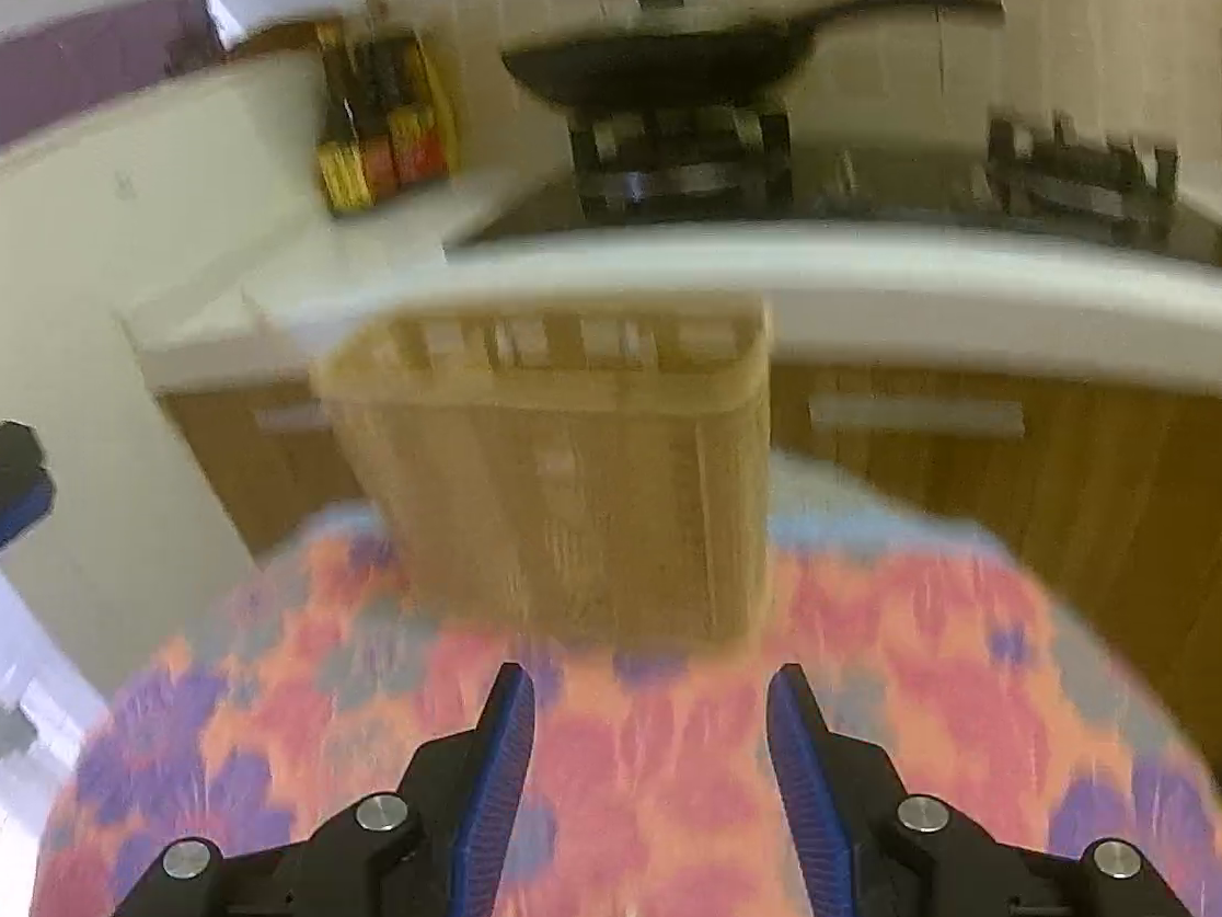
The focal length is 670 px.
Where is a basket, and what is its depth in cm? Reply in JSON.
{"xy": [563, 467], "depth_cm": 24.0}
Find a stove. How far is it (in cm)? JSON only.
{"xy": [703, 164], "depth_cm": 55.4}
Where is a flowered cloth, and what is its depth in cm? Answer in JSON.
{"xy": [296, 703], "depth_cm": 30.6}
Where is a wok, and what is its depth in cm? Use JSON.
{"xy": [672, 56], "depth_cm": 44.3}
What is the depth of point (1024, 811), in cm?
22.2
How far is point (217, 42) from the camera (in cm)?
60.7
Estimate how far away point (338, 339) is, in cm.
45.2
